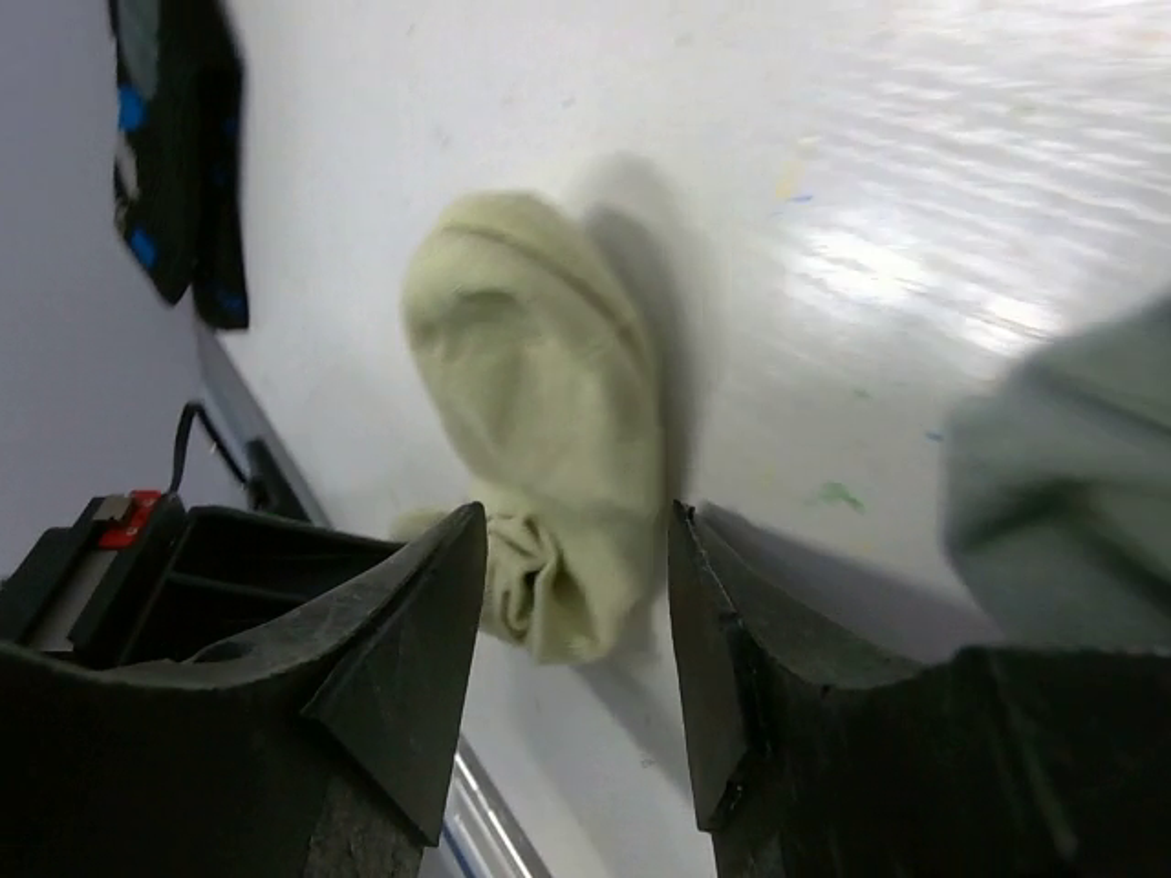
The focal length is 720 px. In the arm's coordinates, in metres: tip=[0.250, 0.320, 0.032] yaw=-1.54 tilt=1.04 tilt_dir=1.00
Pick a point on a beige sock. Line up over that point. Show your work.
Beige sock: pixel (531, 346)
Going straight down, the gripper lands at: (603, 515)
Gap right in the image: about -0.017 m
Gap up in the image: about 0.034 m
Image right, in the arm's axes = (cos(yaw), sin(yaw)) = (cos(-1.54), sin(-1.54)) = (0.031, -1.000)
Image up, in the arm's axes = (-sin(yaw), cos(yaw)) = (1.000, 0.031)
Move = gap right * image right + gap up * image up = -0.017 * (0.031, -1.000) + 0.034 * (1.000, 0.031) = (0.033, 0.018) m
New position = tip + move = (0.250, 0.320) + (0.033, 0.018) = (0.283, 0.338) m
Distance to move = sqrt(0.033^2 + 0.018^2) = 0.038 m
Lined up to begin with (within 0.02 m)? 0.038 >= 0.02, so no
